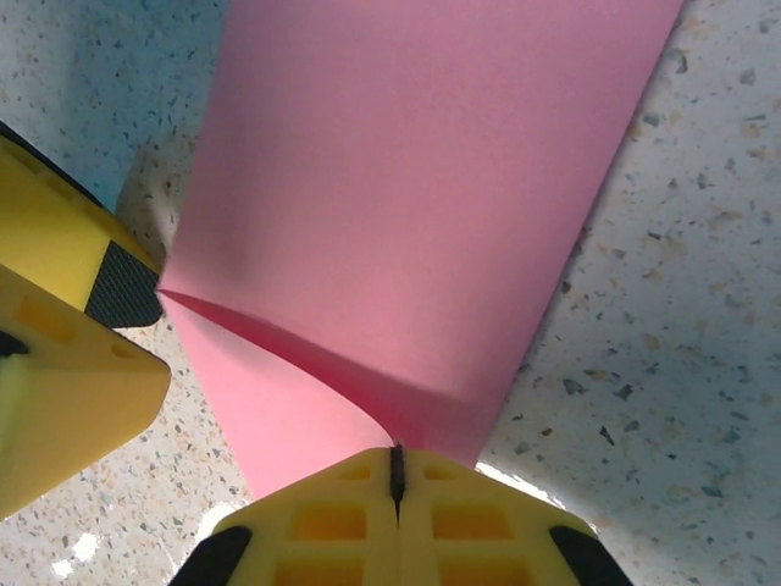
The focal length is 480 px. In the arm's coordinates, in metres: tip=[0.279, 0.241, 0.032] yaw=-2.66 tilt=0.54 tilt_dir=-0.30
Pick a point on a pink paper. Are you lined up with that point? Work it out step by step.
Pink paper: at (403, 159)
Spot straight below the gripper: (434, 437)
Offset right in the image ≈ -0.008 m
Offset up in the image ≈ 0.065 m
Image right, in the arm's axes = (cos(yaw), sin(yaw)) = (cos(-2.66), sin(-2.66)) = (-0.886, -0.463)
Image up, in the arm's axes = (-sin(yaw), cos(yaw)) = (0.463, -0.886)
Move = offset right × image right + offset up × image up = -0.008 × (-0.886, -0.463) + 0.065 × (0.463, -0.886) = (0.037, -0.054) m
New position = tip + move = (0.279, 0.241) + (0.037, -0.054) = (0.316, 0.187) m
Length of the move = √(0.037² + (-0.054)²) = 0.065 m
Lined up (within 0.02 m)? 0.065 ≥ 0.02, so no
